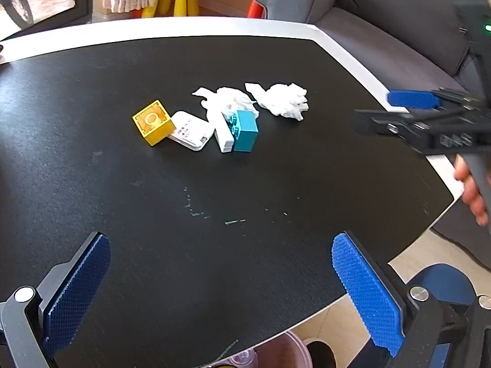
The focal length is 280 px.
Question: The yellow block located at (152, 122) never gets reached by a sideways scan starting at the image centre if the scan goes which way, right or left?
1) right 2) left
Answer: 1

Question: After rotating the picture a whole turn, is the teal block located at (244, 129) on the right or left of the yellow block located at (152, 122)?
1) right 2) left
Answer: 1

